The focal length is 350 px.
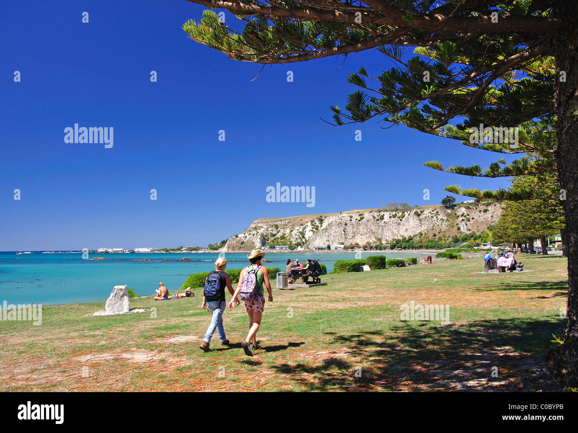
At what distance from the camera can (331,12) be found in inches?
131

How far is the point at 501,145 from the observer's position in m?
8.09

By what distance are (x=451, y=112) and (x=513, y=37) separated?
114 centimetres

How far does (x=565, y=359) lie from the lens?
345cm

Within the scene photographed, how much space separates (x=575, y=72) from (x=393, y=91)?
1.94 m

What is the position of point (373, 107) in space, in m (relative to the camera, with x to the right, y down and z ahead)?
(1.16, -1.51, 4.79)

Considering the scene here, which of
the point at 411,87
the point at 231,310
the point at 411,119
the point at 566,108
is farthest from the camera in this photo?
the point at 231,310

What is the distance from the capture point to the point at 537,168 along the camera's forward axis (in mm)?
8395

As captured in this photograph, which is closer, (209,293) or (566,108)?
(566,108)

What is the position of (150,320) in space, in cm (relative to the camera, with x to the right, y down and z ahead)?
(-351, 265, 882)

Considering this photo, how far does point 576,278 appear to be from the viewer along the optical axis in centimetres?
348

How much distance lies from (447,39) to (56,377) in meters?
6.54

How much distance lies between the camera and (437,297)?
35.6ft

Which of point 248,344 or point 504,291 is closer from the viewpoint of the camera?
point 248,344

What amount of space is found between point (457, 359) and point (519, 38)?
433 centimetres

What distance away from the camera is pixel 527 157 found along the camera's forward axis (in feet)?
39.3

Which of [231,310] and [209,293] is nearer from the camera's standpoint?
[209,293]

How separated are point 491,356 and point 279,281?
11.2m

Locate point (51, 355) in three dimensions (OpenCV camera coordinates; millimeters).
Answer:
(-3822, 2250, 5594)

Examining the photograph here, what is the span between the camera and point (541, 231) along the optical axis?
3137 centimetres

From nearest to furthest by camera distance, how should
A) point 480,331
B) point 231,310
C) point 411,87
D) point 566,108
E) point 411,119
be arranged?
point 566,108 < point 411,87 < point 411,119 < point 480,331 < point 231,310

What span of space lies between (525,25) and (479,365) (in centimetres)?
400

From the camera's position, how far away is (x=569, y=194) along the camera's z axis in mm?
3577
